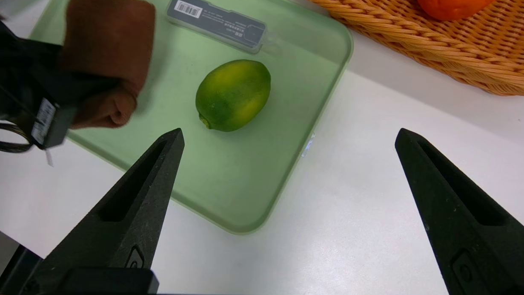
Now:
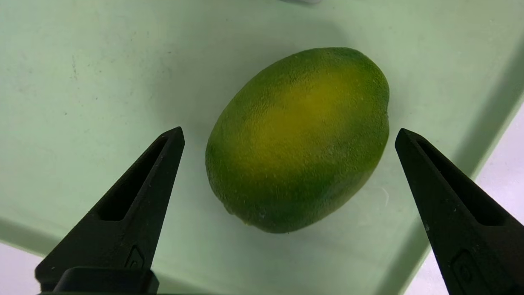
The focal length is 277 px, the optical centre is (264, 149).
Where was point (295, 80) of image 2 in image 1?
[234, 62]
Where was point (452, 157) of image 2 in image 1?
[310, 125]
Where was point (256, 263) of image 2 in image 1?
[208, 174]
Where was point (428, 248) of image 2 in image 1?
[298, 171]
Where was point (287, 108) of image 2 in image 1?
[229, 68]
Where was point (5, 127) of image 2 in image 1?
hidden
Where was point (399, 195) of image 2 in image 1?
[285, 142]
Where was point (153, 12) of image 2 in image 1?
[189, 48]
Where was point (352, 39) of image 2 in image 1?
[268, 69]
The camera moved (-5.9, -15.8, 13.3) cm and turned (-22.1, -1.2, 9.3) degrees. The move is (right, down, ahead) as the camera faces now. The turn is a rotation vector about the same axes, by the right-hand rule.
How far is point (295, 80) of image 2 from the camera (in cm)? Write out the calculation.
In image 1: (234, 62)
Lens distortion: small
With the camera's turn undone = (234, 62) rotated by (22.1, 1.2, -9.3) degrees = (207, -71)
Disparity in y = -71 − 80 = -151 px
Pixels from centre = -71 − 149 = -220 px
Depth = (focal length × move down − pixels from centre × move ahead) ÷ disparity = (277 × (-15.8) − (-220) × 13.3) ÷ (-151) = (-4376.6 − (-2926)) ÷ (-151) = -1450.6 ÷ (-151) = 9.6 cm
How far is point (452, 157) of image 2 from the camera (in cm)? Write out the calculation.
In image 1: (310, 125)
Lens distortion: small
With the camera's turn undone = (310, 125) rotated by (22.1, 1.2, -9.3) degrees = (308, -1)
Disparity in y = -1 − 157 = -158 px
Pixels from centre = -1 − 149 = -150 px
Depth = (focal length × move down − pixels from centre × move ahead) ÷ disparity = (277 × (-15.8) − (-150) × 13.3) ÷ (-158) = (-4376.6 − (-1995)) ÷ (-158) = -2381.6 ÷ (-158) = 15.1 cm
